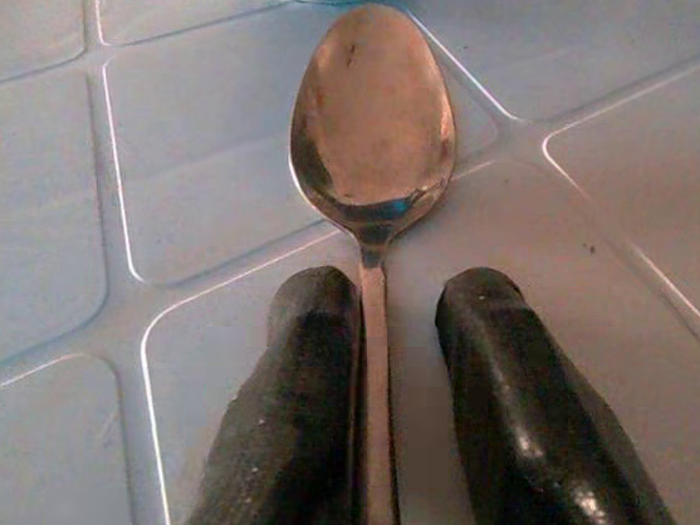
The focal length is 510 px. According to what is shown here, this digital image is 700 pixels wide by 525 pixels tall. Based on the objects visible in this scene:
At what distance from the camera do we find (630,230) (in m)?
0.120

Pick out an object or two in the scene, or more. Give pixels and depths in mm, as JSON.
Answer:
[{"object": "metal spoon", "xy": [375, 104], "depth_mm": 132}]

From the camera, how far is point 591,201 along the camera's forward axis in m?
0.125

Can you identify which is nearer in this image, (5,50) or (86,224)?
(86,224)

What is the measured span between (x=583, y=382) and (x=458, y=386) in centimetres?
2.1

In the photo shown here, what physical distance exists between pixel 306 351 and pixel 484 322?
2.7cm

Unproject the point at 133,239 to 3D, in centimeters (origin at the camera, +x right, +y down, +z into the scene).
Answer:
(-5.1, -0.5, 12.1)

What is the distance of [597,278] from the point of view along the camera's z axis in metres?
0.113

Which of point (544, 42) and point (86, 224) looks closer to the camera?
point (86, 224)

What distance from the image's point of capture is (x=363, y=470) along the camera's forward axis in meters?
0.078

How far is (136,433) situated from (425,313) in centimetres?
6.1

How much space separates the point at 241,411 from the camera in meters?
0.065

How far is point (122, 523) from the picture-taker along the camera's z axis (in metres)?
0.086

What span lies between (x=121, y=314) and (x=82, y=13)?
13.2cm

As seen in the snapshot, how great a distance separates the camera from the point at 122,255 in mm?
119

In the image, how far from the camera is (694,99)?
5.82 inches

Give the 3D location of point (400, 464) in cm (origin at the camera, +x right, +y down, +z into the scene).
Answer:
(0.8, 3.3, 8.4)
